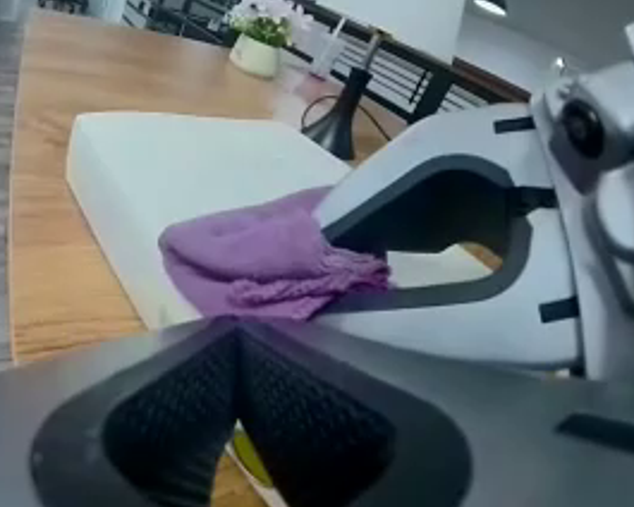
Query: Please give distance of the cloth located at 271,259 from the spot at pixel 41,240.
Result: That's roughly 161 mm.
